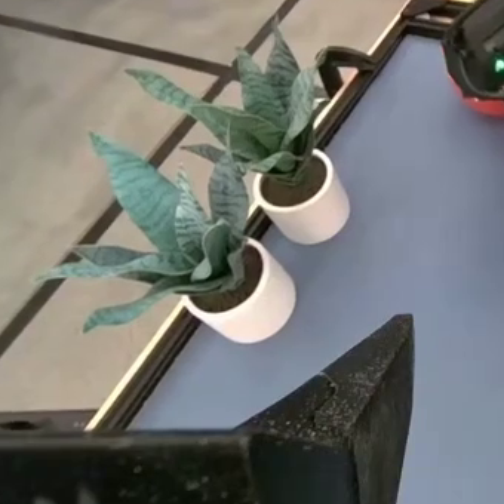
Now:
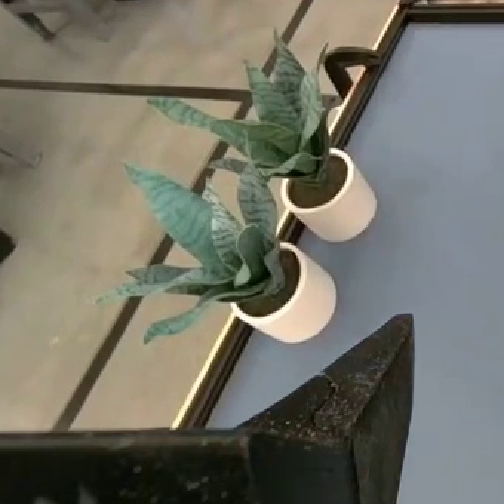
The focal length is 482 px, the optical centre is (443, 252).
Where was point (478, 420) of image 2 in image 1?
[423, 449]
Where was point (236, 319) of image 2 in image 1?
[184, 311]
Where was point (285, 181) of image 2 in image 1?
[259, 175]
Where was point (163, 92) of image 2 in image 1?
[135, 51]
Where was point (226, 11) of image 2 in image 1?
out of view
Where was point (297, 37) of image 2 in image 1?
[288, 21]
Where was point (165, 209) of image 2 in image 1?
[127, 187]
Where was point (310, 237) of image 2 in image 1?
[275, 235]
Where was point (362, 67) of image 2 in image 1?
[355, 70]
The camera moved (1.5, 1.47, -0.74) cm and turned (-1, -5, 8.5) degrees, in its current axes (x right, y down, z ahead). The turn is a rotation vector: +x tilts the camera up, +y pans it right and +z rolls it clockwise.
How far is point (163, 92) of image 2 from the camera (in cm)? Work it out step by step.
Same point in image 1: (135, 51)
Lens distortion: small
Corrected for the turn = (135, 51) rotated by (1, 5, -8.5) degrees = (164, 95)
Disparity in y = 95 - 92 = 3 px, too small to triangulate
Depth ~ 259.8 cm
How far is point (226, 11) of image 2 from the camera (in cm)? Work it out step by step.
Same point in image 1: out of view, so can't triangulate
Depth ~ 284.1 cm
